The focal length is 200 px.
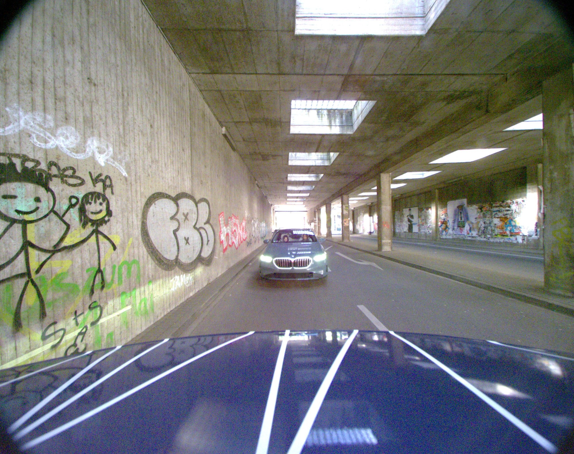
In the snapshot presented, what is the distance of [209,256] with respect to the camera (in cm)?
554

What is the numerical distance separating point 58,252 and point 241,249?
753 cm

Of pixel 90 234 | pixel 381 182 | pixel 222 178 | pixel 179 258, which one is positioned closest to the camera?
pixel 90 234

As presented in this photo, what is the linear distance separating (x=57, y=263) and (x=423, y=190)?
2337cm

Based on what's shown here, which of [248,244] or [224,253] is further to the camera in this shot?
[248,244]

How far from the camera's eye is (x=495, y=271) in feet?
22.0

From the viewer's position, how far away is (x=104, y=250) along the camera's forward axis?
237cm

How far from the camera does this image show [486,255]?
33.2 ft

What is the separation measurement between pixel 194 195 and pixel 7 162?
315 cm

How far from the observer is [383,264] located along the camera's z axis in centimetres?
836

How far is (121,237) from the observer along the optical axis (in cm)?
262

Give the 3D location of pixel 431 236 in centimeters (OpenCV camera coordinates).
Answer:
(1331, 69, 1874)

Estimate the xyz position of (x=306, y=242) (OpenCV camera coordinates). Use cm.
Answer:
(69, 50, 748)

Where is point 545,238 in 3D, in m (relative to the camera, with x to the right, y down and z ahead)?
(4.91, 0.18, 3.85)

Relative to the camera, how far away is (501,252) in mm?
11359

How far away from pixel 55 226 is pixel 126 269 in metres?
0.99

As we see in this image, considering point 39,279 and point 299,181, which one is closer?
point 39,279

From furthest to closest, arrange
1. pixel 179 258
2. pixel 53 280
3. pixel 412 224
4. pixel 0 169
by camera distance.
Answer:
pixel 412 224 → pixel 179 258 → pixel 53 280 → pixel 0 169

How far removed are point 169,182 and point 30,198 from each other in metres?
2.10

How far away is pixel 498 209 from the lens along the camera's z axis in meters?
12.7

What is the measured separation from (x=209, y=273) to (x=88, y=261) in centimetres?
341

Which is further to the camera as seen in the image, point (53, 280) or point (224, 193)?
point (224, 193)

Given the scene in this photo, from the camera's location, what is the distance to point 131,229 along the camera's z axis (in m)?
2.77
